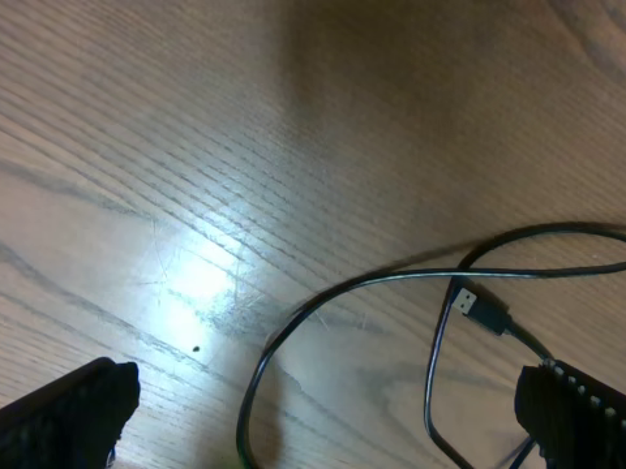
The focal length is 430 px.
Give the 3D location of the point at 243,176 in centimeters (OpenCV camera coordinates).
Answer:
(-3.7, -3.1, 22.6)

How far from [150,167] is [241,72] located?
6.8cm

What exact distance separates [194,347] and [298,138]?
0.138 meters

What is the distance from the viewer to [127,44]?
0.206 m

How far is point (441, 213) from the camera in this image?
23.2 centimetres

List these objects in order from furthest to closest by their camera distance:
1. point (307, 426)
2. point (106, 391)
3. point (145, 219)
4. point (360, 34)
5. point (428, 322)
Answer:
point (307, 426), point (428, 322), point (145, 219), point (360, 34), point (106, 391)

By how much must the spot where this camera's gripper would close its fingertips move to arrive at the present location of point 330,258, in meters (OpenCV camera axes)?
(0.007, -0.020, 0.145)

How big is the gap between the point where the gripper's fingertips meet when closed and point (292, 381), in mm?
179

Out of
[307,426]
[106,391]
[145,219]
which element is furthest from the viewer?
[307,426]

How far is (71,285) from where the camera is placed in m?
0.244

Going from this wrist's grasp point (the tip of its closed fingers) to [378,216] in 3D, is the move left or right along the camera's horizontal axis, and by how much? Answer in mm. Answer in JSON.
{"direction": "right", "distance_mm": 33}

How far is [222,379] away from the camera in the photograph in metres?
0.263

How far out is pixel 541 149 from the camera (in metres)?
0.222

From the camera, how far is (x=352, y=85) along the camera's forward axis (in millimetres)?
212

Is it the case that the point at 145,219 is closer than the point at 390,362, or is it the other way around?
the point at 145,219

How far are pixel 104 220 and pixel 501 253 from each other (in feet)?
0.728

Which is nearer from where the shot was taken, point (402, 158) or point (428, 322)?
point (402, 158)

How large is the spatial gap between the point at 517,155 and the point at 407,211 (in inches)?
2.59

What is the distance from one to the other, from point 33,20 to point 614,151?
303 mm

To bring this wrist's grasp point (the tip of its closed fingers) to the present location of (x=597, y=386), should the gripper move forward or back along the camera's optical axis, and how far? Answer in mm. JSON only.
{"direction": "back", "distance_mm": 20}

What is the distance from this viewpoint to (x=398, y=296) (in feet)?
0.812

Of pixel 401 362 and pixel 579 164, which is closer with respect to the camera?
pixel 579 164

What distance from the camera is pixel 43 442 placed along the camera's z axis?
7.2 cm

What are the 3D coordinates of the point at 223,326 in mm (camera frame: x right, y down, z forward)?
(-52, 54, 252)

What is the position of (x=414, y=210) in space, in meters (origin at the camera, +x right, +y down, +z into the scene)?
(0.056, -0.013, 0.232)

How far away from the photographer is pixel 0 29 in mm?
205

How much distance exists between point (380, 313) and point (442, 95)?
0.126 meters
